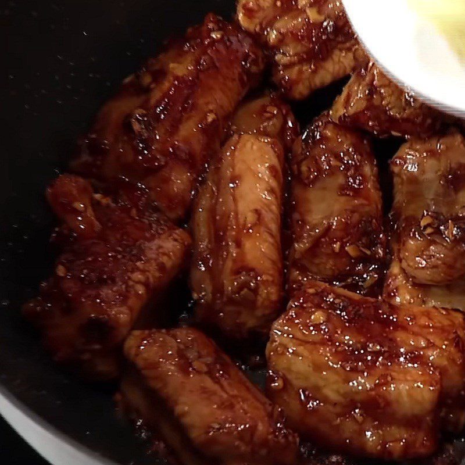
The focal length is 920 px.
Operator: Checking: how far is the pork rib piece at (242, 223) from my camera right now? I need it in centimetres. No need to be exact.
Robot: About 23 centimetres.
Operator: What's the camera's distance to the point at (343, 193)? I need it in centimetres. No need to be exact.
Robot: About 24 centimetres.
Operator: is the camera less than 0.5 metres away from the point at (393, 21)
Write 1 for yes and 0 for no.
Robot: 1
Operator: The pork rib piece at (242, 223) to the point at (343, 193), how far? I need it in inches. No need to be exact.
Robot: About 1 inch.
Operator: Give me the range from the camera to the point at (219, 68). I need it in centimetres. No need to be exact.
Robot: About 25 centimetres.
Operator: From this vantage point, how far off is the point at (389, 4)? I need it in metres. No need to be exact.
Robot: About 0.23 metres.
